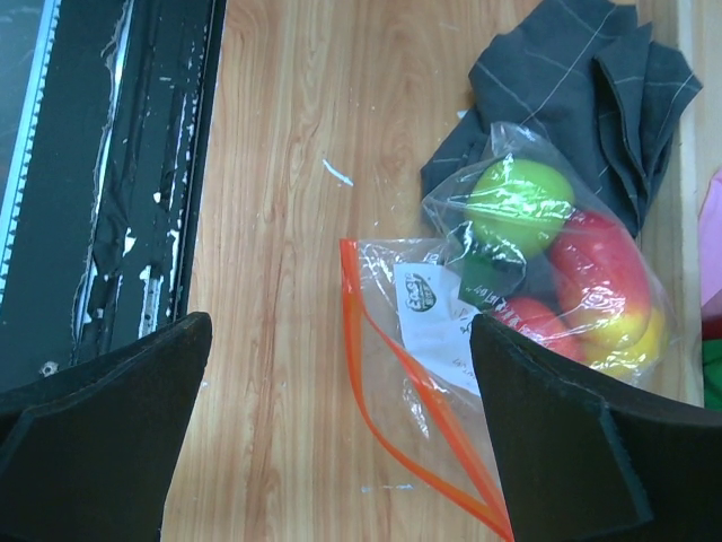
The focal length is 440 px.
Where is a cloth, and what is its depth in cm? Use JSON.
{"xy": [582, 76], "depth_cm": 40.7}
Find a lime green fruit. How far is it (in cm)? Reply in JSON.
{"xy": [520, 203], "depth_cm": 30.9}
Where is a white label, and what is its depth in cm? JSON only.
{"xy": [434, 321], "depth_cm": 28.2}
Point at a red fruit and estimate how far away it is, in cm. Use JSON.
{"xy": [525, 315], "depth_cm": 27.5}
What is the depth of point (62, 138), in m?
0.343
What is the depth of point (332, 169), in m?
0.380
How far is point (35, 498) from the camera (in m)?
0.070
